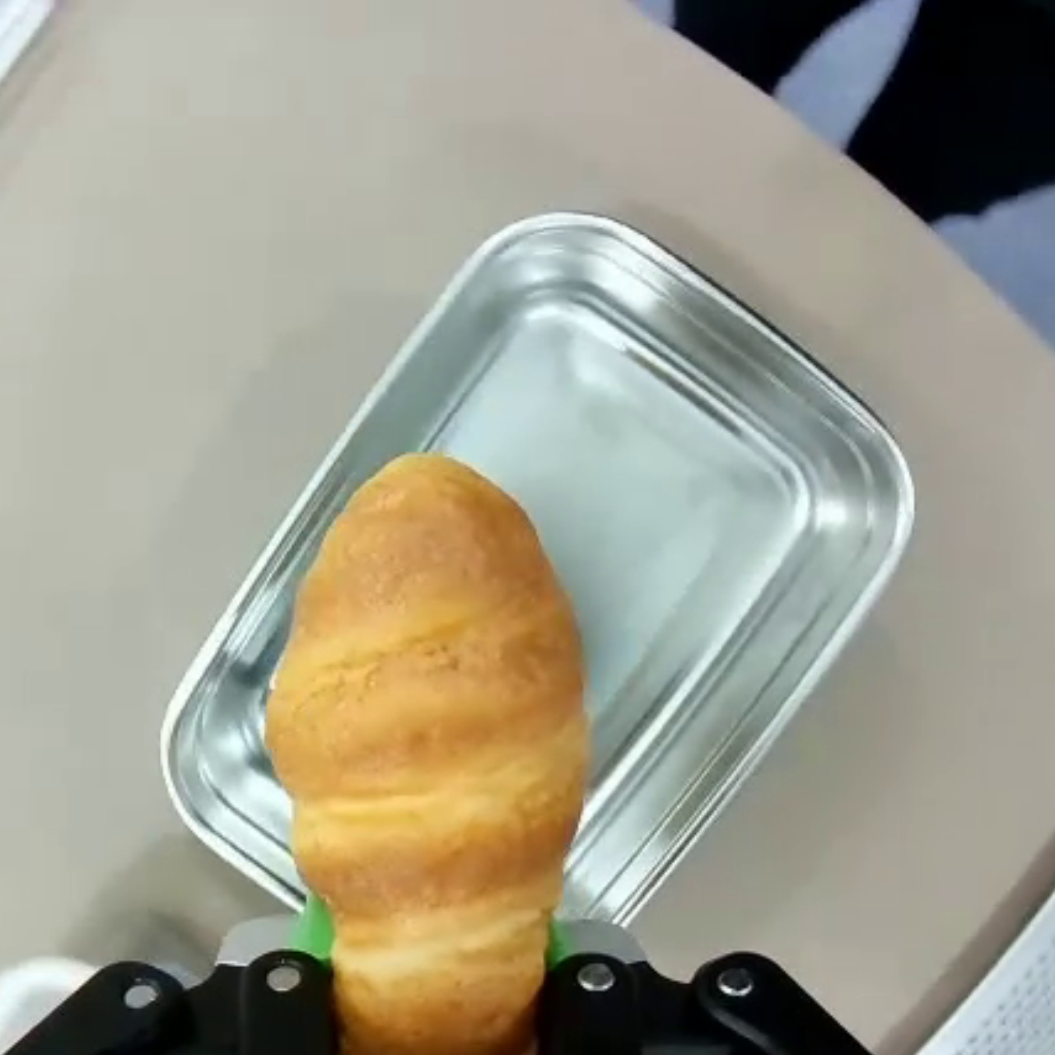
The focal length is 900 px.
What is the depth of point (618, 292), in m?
0.23
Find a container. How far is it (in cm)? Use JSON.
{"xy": [717, 502], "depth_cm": 25.1}
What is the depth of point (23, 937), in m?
0.30
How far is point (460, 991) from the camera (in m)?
0.10
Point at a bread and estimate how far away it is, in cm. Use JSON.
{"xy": [428, 737], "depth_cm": 10.0}
